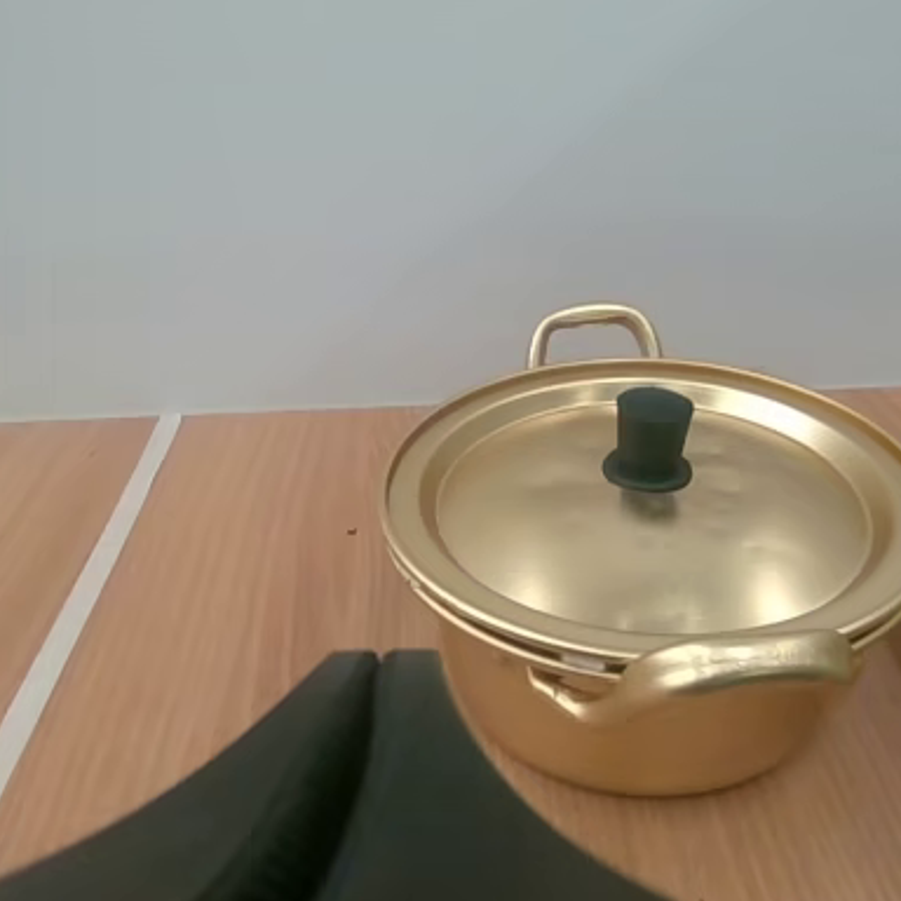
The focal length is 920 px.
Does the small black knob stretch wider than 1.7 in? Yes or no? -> no
